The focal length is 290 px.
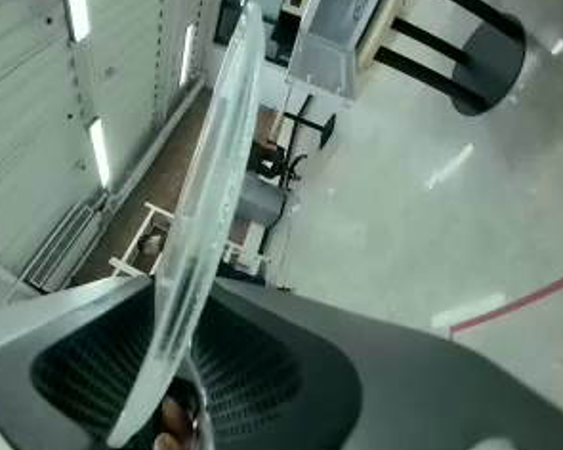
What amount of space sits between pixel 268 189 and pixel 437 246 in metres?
4.19

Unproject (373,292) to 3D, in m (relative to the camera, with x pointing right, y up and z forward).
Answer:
(0.614, -0.458, 2.065)

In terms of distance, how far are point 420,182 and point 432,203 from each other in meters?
0.23

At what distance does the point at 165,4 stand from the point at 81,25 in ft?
8.74

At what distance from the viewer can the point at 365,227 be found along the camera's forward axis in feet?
8.21

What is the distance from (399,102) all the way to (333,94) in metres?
1.88

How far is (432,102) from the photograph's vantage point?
6.626 feet

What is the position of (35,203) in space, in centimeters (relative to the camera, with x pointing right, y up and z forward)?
(-306.2, 9.5, 282.4)

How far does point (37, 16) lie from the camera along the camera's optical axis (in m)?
1.37

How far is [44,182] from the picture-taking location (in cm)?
281.8

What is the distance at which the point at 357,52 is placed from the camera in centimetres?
117.5

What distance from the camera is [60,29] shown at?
67.41 inches

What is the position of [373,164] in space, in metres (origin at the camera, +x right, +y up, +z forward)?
(0.854, 0.517, 2.710)

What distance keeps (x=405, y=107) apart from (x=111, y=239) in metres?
4.84

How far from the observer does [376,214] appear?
239.3 cm

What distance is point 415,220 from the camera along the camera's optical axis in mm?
1901

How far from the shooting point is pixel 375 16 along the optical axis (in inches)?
41.26
